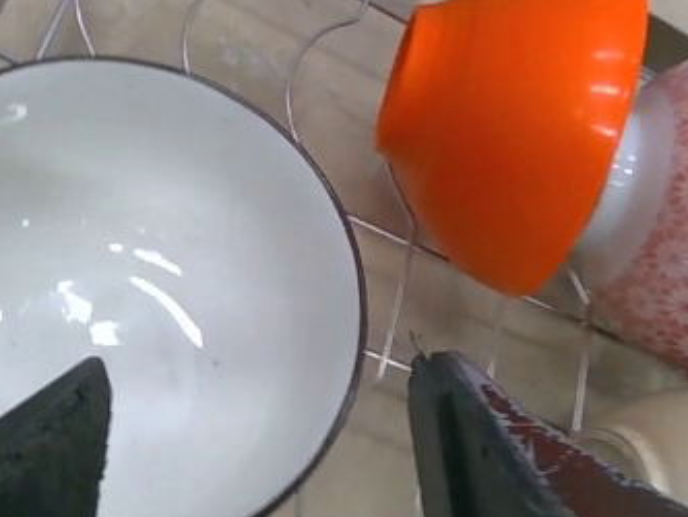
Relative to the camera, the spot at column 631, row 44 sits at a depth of 23 cm.
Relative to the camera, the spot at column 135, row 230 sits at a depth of 21 cm.
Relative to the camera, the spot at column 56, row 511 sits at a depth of 12 cm.
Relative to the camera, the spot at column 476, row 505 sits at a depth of 12 cm.
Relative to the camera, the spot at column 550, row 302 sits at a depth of 38 cm.
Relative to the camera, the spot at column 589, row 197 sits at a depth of 24 cm.
